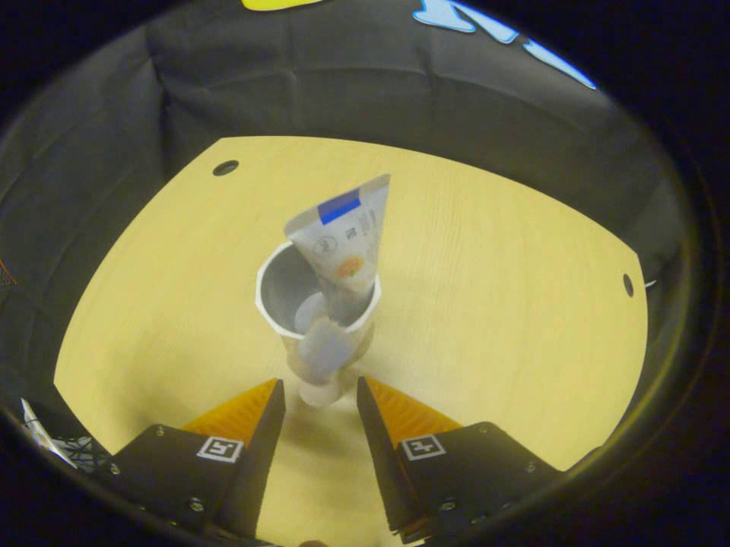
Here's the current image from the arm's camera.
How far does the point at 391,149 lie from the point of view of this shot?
40.3 cm

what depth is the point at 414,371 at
21.2 cm

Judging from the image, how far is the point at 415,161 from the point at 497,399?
41.2 cm

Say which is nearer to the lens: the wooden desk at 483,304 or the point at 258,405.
the point at 258,405

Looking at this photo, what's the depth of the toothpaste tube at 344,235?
9.0 cm

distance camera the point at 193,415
16.2 cm

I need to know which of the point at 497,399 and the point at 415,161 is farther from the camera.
the point at 415,161

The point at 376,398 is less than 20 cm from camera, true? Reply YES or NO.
YES

